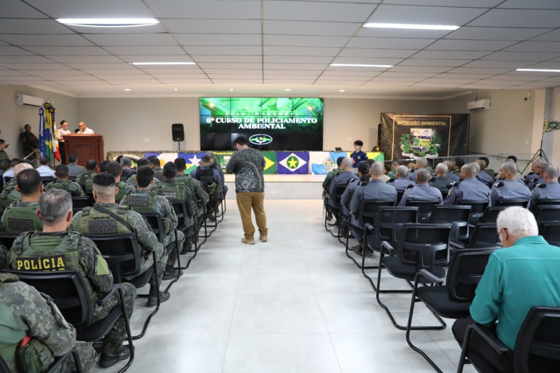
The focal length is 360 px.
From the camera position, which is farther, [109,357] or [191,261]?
[191,261]

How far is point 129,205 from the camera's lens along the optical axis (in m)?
2.98

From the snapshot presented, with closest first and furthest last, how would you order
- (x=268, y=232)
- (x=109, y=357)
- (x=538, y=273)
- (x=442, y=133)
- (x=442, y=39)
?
1. (x=538, y=273)
2. (x=109, y=357)
3. (x=442, y=39)
4. (x=268, y=232)
5. (x=442, y=133)

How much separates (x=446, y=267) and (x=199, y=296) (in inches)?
120

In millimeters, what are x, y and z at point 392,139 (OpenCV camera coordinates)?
(3731, -1570, 12031)

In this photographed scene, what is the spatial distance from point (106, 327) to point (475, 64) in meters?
6.33

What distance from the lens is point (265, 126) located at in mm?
14758

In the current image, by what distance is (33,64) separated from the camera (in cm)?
613

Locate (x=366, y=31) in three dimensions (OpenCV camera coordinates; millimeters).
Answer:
(989, -1770, 4137)

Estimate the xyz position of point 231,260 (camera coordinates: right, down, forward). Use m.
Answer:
(-0.63, 0.95, 4.66)

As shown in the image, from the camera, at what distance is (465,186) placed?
168 inches

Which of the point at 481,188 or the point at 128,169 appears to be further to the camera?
the point at 128,169

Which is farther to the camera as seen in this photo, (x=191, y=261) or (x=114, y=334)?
(x=191, y=261)

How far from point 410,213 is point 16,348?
3315 millimetres

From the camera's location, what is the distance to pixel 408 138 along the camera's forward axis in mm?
12039

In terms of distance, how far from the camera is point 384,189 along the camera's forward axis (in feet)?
14.2

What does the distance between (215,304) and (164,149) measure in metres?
12.8

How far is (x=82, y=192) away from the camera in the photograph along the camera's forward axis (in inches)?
178

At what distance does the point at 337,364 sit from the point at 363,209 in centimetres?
202

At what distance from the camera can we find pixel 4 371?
128 centimetres

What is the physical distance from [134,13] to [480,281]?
3674mm

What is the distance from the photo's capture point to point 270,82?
852 centimetres

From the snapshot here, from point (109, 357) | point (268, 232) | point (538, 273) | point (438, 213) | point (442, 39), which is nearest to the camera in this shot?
point (538, 273)
